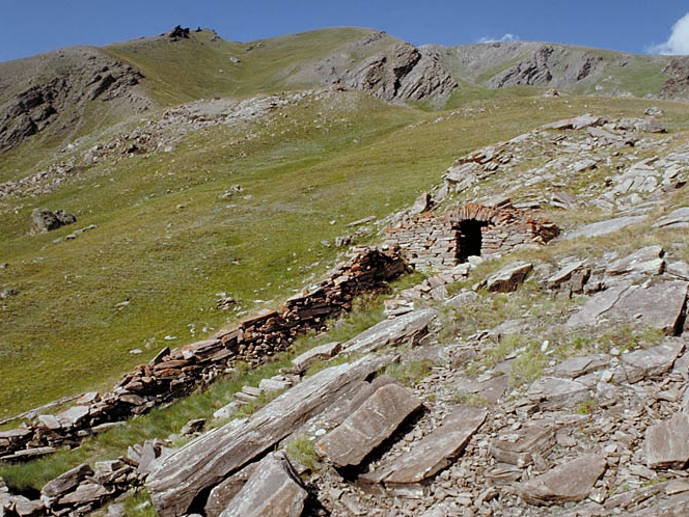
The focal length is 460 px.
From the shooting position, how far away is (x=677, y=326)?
347 inches

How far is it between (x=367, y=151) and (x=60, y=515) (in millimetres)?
51963

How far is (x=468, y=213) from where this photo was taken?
18.3 meters

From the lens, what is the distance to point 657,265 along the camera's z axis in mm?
10884

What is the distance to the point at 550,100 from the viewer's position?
7018 cm

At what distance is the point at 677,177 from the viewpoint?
745 inches

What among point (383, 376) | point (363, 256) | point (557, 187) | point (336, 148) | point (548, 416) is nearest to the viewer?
point (548, 416)

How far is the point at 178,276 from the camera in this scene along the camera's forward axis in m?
26.9

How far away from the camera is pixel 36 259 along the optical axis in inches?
1337

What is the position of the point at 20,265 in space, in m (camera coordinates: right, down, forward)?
(-23.30, 0.48, 31.99)

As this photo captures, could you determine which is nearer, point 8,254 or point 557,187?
point 557,187

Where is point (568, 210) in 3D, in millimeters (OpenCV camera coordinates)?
(9188, -1987, 19111)

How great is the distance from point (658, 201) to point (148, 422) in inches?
732

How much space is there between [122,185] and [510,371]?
59619 millimetres

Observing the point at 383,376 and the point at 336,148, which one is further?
the point at 336,148

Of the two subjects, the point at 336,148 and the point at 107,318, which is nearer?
the point at 107,318

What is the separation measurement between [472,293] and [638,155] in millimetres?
16051

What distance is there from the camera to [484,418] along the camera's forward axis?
796 centimetres

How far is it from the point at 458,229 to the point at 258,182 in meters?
35.9

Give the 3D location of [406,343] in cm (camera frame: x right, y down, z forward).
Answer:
(155, 214, 1160)

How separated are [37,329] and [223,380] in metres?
14.4

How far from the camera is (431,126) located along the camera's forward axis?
6509 cm

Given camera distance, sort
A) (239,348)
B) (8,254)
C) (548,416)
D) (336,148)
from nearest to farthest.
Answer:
(548,416), (239,348), (8,254), (336,148)
